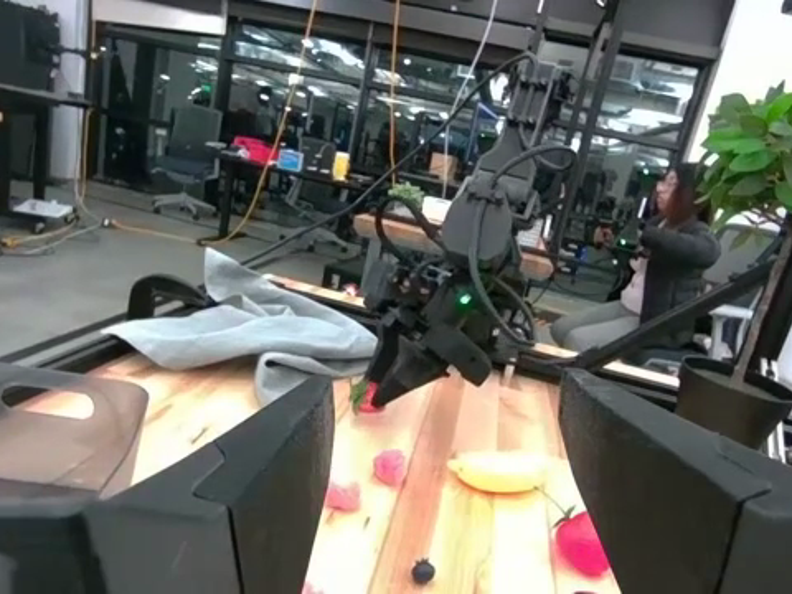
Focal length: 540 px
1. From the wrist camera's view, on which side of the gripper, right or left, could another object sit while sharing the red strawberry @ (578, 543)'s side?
Right
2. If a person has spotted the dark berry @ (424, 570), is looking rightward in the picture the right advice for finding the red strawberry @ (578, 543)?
Yes
